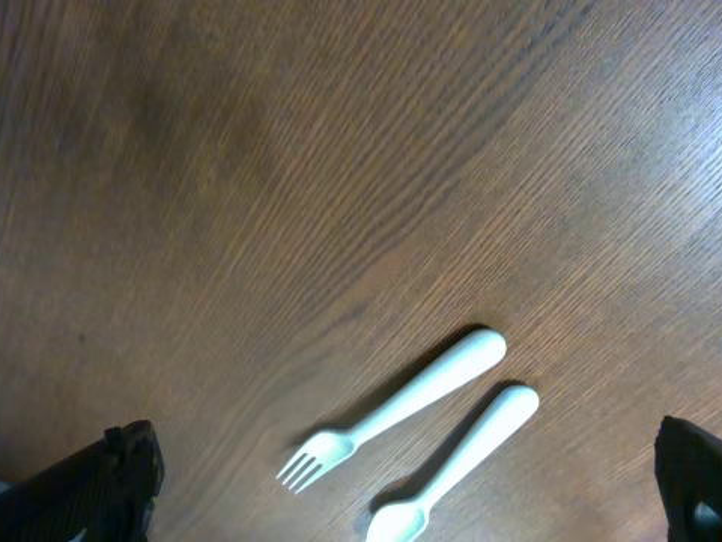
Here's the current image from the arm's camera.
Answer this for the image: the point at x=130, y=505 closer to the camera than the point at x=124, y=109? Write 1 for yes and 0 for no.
1
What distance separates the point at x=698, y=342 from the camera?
The camera is 23.2 centimeters from the point at x=698, y=342.
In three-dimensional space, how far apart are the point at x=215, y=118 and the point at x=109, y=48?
That's roughly 4.9 centimeters.
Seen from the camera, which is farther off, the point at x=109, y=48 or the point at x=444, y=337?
Looks like the point at x=444, y=337.
